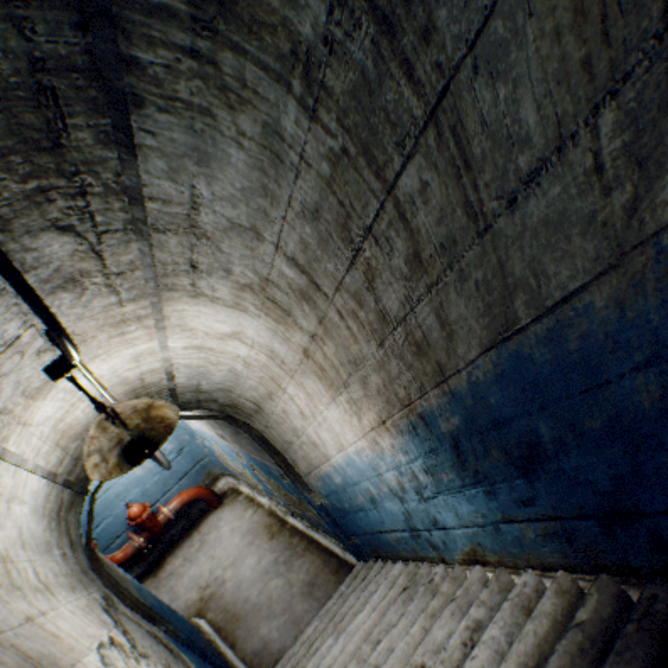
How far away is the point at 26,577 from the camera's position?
2.63 metres

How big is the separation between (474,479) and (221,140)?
179 centimetres

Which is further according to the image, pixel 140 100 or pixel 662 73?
pixel 140 100

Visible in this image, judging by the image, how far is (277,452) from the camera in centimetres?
490

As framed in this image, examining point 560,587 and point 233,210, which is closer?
point 233,210

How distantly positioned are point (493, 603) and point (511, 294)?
7.11 ft

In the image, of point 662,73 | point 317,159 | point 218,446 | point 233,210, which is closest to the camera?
point 662,73

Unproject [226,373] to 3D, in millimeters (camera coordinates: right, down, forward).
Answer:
(-672, 280, 3617)

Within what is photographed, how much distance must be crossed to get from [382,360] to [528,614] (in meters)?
1.55

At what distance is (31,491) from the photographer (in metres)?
2.87

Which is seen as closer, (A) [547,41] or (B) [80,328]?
(A) [547,41]

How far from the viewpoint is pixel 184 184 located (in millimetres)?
1783

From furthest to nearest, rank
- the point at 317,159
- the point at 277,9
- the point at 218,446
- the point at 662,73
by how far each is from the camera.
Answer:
the point at 218,446, the point at 317,159, the point at 277,9, the point at 662,73

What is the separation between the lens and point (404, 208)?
1.59m

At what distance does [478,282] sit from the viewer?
158 cm

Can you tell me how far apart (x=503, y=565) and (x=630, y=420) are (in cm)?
189

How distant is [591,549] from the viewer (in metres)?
2.12

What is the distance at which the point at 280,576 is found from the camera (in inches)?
253

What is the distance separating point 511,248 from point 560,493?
113cm

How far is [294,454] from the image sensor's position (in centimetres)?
465

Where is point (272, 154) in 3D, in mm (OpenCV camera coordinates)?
(-162, -502, 1660)

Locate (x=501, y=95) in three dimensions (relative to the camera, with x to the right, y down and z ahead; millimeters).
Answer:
(356, -488, 1155)

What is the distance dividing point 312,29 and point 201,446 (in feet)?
24.4
